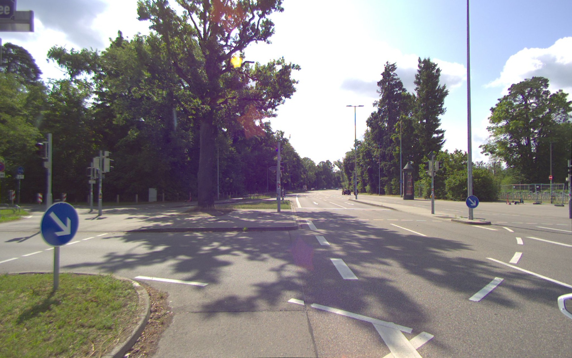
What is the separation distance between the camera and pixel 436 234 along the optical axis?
30.3 ft

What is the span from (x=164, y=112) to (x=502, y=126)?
189ft

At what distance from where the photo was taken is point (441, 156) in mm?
42798

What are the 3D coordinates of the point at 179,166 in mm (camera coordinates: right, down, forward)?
(-12039, -1598, 32387)

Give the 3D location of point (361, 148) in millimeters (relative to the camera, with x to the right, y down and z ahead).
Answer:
(19237, -8280, 77358)

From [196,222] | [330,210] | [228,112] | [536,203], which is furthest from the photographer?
[536,203]

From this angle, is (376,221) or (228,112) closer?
(376,221)

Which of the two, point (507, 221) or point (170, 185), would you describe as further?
point (170, 185)

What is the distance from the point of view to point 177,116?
2981 centimetres

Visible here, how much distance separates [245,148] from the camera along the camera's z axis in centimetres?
5681

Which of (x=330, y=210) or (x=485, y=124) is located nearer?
(x=330, y=210)

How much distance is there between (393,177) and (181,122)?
150 ft

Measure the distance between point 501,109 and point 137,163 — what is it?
203 ft

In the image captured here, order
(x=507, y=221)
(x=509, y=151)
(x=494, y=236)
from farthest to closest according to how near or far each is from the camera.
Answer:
1. (x=509, y=151)
2. (x=507, y=221)
3. (x=494, y=236)

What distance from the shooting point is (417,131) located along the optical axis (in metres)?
53.7

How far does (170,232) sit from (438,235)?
28.7 ft

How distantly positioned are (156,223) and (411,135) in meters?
55.1

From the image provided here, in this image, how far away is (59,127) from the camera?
28957 millimetres

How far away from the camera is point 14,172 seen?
24.2m

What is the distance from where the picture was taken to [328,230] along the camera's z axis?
10160 mm

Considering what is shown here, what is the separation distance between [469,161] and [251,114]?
3398cm

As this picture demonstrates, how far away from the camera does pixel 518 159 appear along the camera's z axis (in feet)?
182

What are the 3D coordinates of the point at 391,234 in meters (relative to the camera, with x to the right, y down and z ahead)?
(3.24, 1.60, 9.26)
